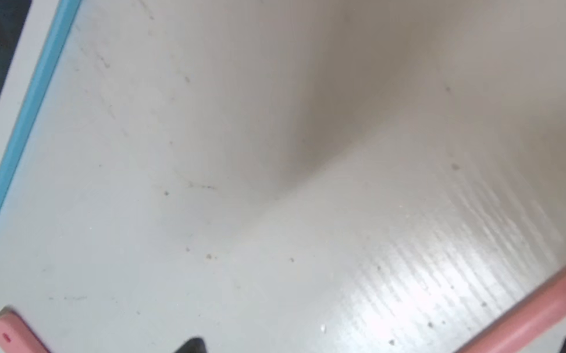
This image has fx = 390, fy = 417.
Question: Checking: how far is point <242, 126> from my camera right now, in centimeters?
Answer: Depth: 13.0cm.

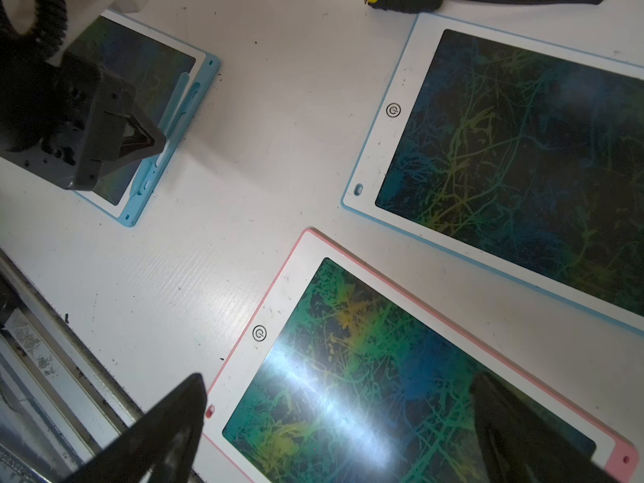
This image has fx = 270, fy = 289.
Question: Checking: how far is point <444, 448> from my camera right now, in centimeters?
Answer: Depth: 19.9cm.

